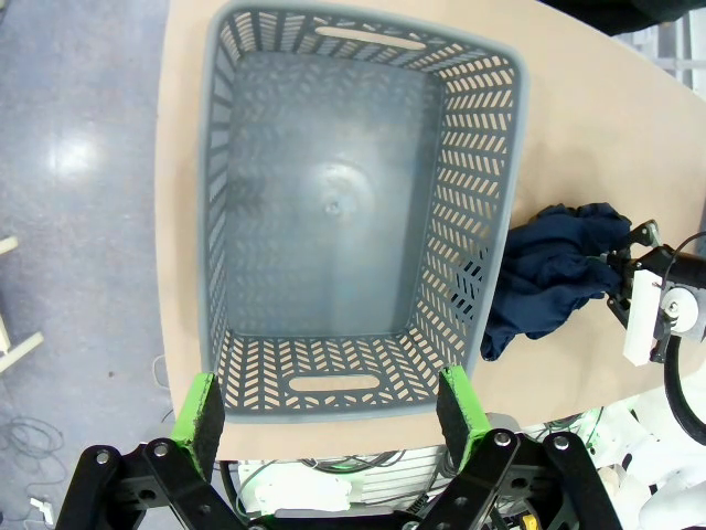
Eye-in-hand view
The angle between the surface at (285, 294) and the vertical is 89 deg.
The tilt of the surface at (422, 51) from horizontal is 88 deg.
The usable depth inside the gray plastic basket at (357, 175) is 120 mm.
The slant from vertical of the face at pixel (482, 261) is 1 deg.
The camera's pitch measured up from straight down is 24 deg.
